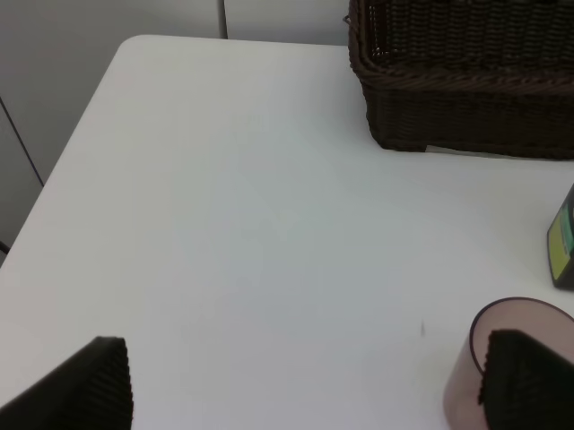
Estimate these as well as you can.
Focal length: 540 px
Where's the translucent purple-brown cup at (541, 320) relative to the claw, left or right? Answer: right
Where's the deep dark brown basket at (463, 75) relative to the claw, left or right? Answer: right
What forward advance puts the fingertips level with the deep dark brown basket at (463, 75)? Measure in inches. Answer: 14 in
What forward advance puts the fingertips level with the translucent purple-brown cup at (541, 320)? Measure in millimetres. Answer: 169 mm
